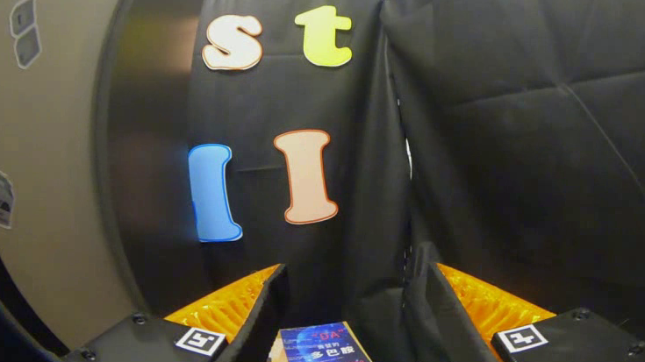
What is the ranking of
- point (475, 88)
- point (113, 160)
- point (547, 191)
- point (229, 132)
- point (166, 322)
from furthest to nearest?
point (229, 132) > point (475, 88) > point (547, 191) > point (113, 160) > point (166, 322)

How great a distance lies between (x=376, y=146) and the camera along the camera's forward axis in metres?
0.905

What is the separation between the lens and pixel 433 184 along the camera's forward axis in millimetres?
738

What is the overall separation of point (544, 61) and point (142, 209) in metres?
0.666

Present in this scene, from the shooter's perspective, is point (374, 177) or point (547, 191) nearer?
point (547, 191)

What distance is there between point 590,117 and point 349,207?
0.745 metres

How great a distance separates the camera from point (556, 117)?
1.087 ft

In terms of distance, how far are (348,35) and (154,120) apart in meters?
0.777

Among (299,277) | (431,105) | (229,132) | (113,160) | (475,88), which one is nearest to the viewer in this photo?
(113,160)

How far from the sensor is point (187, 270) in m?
0.460

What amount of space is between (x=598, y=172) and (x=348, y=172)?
71.3cm

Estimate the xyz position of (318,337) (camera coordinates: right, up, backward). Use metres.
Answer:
(-0.025, -0.459, -0.629)

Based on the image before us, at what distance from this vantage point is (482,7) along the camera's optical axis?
429 millimetres

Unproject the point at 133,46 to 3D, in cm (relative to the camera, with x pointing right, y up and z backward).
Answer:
(-24.0, 17.2, -25.1)

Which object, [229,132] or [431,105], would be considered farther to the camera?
[229,132]

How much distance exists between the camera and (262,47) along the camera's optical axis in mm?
789

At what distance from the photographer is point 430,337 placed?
2.557 ft

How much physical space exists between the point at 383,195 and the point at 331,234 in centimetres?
22.4

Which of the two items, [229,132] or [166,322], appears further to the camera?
[229,132]

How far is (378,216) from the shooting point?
91.6 cm

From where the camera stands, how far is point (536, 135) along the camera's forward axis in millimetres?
381

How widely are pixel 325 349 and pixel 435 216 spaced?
50.8cm

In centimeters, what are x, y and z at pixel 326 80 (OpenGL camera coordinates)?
(0.9, 36.8, -86.0)
